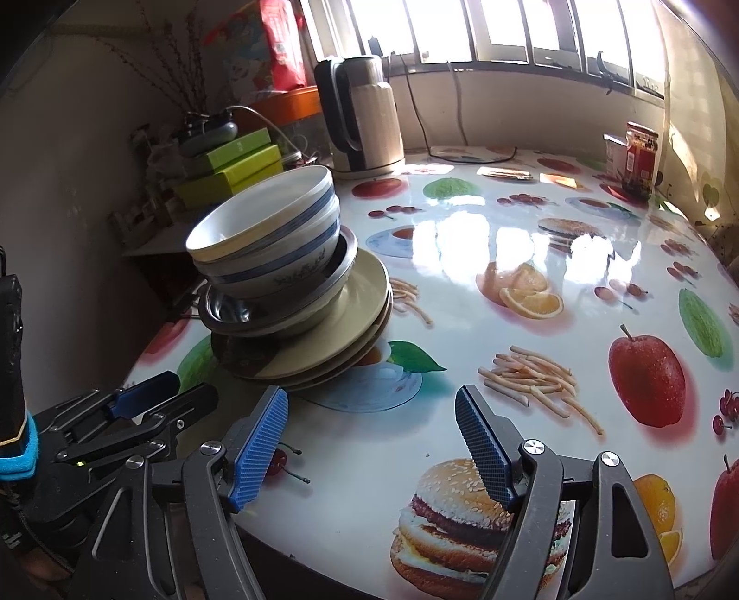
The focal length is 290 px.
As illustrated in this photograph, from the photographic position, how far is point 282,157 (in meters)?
0.573

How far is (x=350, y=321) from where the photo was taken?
18.6 cm

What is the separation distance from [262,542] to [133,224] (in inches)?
41.01

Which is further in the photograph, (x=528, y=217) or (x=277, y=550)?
(x=528, y=217)

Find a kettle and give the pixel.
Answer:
[361,115]

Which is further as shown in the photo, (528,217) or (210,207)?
(210,207)

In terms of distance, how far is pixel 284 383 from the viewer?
0.163 meters

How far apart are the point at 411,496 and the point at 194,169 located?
0.704 meters

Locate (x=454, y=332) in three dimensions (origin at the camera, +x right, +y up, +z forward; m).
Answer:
(0.061, -0.023, 0.198)

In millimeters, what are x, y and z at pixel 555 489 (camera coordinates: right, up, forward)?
(48, -47, 49)

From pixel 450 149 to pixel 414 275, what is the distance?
48.5 cm

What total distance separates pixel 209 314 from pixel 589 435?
256 millimetres

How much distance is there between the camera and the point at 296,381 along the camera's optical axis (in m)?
0.164

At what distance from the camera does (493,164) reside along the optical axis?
1.509ft

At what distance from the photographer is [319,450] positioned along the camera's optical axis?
15.3 cm

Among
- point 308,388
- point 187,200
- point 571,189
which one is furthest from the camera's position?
point 187,200

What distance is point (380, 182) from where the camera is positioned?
0.453m

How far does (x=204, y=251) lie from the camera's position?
14.0 cm
